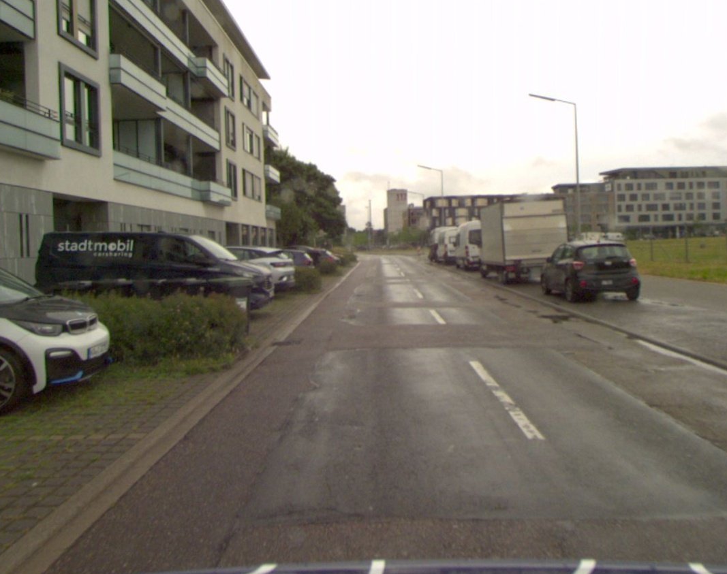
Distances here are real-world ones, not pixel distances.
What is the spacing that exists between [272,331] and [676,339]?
7319mm

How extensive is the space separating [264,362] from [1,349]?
13.1ft

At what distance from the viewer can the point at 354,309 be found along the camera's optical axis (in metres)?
15.4

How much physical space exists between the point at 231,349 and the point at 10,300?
9.33 ft

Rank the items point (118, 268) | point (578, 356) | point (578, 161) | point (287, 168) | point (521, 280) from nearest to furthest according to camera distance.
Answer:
1. point (578, 356)
2. point (118, 268)
3. point (521, 280)
4. point (578, 161)
5. point (287, 168)

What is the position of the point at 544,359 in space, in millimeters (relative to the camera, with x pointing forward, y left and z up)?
(8659, -2567, -996)

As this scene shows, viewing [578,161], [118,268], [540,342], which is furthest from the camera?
[578,161]

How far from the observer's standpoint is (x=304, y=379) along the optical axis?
310 inches

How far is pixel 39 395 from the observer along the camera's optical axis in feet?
19.7

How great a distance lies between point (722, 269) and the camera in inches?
765

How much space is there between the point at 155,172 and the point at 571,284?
2024 cm

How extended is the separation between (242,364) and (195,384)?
135cm

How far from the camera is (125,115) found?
1116 inches

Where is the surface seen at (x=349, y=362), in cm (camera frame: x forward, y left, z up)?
(879, 16, -104)

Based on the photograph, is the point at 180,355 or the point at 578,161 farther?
the point at 578,161

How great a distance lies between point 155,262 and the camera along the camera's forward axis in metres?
13.2

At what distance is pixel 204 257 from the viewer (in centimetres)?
1313

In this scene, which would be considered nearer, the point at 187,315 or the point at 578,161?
the point at 187,315

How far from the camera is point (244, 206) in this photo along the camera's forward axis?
4546 cm

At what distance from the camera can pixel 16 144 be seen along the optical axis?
646 inches

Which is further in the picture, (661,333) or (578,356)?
(661,333)

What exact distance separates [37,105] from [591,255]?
639 inches

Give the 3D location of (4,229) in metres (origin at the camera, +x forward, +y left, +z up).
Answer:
(16.72, 9.47, 1.56)
